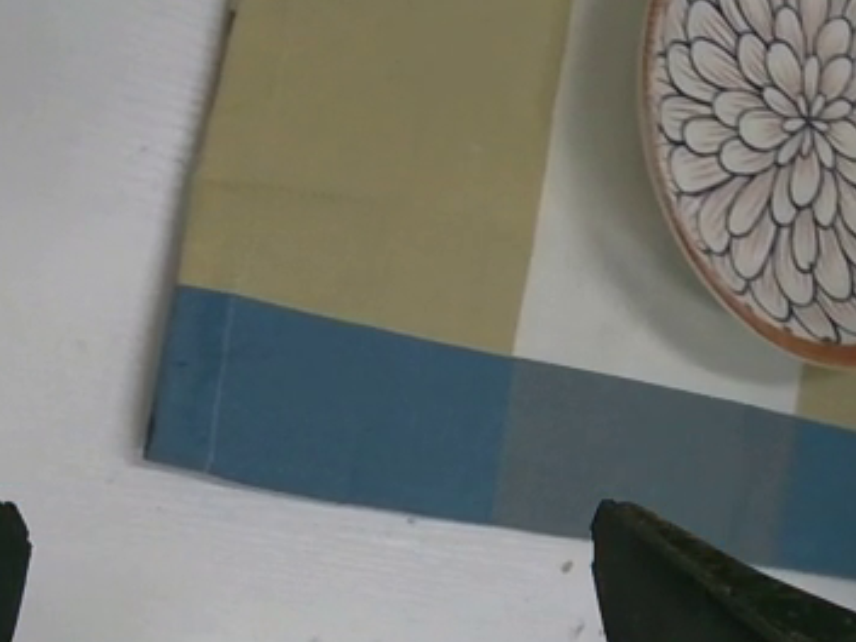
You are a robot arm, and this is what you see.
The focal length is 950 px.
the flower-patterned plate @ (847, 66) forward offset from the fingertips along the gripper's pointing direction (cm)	27.9
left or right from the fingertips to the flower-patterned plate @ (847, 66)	right
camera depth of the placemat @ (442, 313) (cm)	34.9
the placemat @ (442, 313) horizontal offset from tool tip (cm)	right by 4.3
